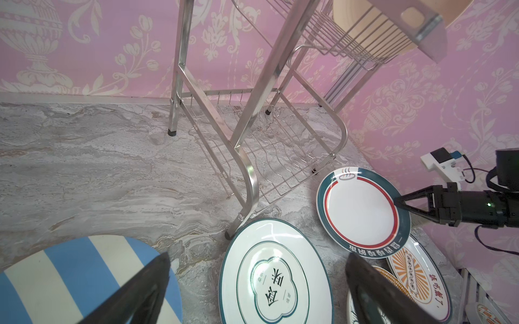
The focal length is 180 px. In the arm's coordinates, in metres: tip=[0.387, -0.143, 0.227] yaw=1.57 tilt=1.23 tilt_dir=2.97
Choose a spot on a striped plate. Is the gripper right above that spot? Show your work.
Striped plate: pixel (62, 281)
Where the gripper would land: (185, 306)
Offset right in the image ≈ -0.139 m
Offset up in the image ≈ 0.016 m
Image right, in the arm's axes = (cos(yaw), sin(yaw)) = (cos(1.57), sin(1.57)) = (0.001, 1.000)
Image up, in the arm's axes = (-sin(yaw), cos(yaw)) = (-1.000, 0.001)
Move = offset right × image right + offset up × image up = -0.139 × (0.001, 1.000) + 0.016 × (-1.000, 0.001) = (-0.016, -0.139) m
New position = tip + move = (0.387, -0.143) + (-0.016, -0.139) = (0.371, -0.282) m
Length of the move = √((-0.016)² + (-0.139)²) = 0.140 m
Lined up (within 0.02 m)? 0.140 ≥ 0.02, so no
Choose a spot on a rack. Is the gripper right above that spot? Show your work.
Rack: pixel (267, 151)
Where the gripper would land: (185, 306)
Offset right in the image ≈ 0.135 m
Offset up in the image ≈ 0.314 m
Image right, in the arm's axes = (cos(yaw), sin(yaw)) = (cos(1.57), sin(1.57)) = (0.001, 1.000)
Image up, in the arm's axes = (-sin(yaw), cos(yaw)) = (-1.000, 0.001)
Move = offset right × image right + offset up × image up = 0.135 × (0.001, 1.000) + 0.314 × (-1.000, 0.001) = (-0.314, 0.135) m
New position = tip + move = (0.387, -0.143) + (-0.314, 0.135) = (0.073, -0.008) m
Length of the move = √((-0.314)² + 0.135²) = 0.342 m
Lined up (within 0.02 m)? 0.342 ≥ 0.02, so no
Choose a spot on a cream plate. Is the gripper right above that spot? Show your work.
Cream plate: pixel (274, 287)
Where the gripper would land: (185, 306)
Offset right in the image ≈ 0.135 m
Offset up in the image ≈ 0.026 m
Image right, in the arm's axes = (cos(yaw), sin(yaw)) = (cos(1.57), sin(1.57)) = (0.001, 1.000)
Image up, in the arm's axes = (-sin(yaw), cos(yaw)) = (-1.000, 0.001)
Move = offset right × image right + offset up × image up = 0.135 × (0.001, 1.000) + 0.026 × (-1.000, 0.001) = (-0.026, 0.135) m
New position = tip + move = (0.387, -0.143) + (-0.026, 0.135) = (0.361, -0.008) m
Length of the move = √((-0.026)² + 0.135²) = 0.137 m
Lined up (within 0.02 m)? 0.137 ≥ 0.02, so no
